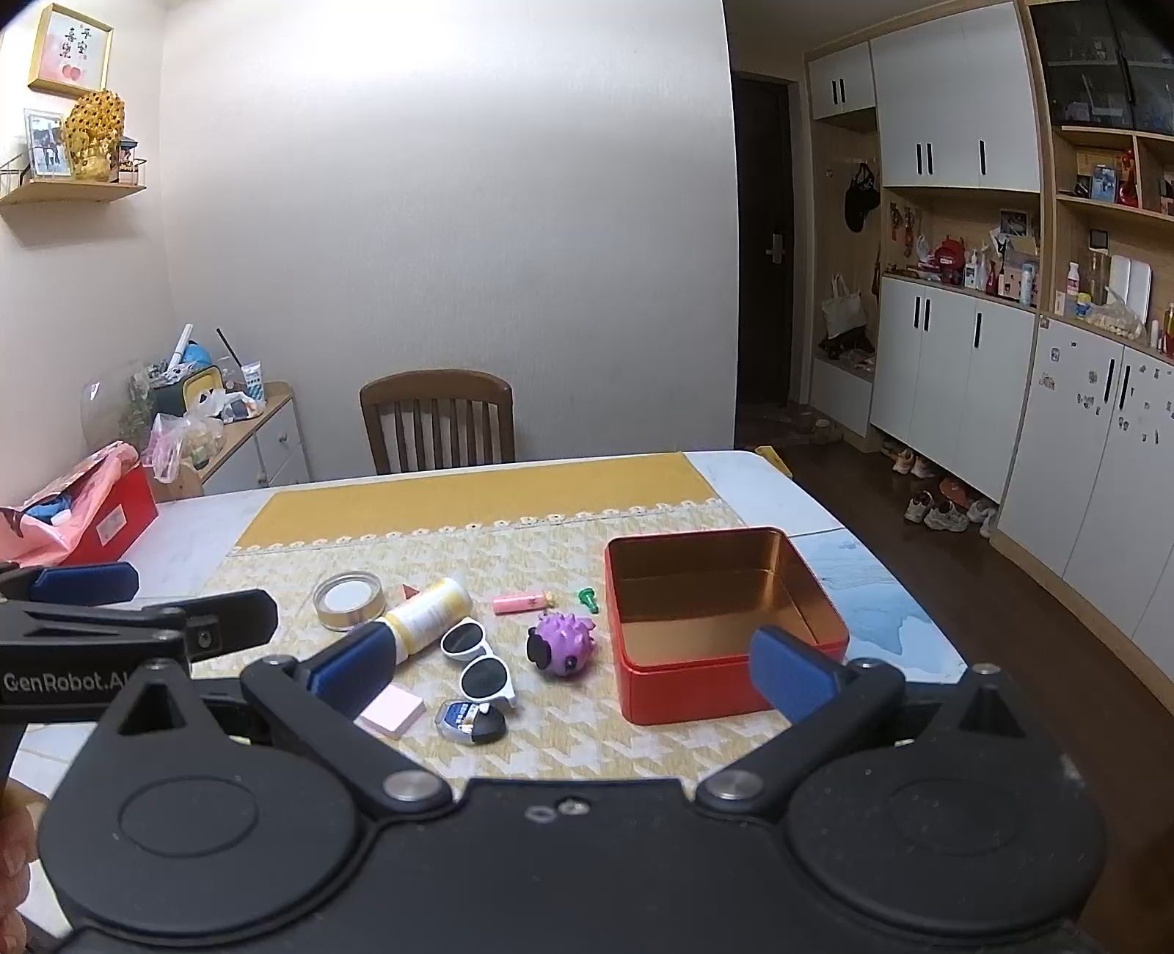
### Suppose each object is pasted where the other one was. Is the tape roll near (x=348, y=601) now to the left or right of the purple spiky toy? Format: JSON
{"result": "right"}

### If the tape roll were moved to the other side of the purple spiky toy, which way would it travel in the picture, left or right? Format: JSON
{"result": "right"}

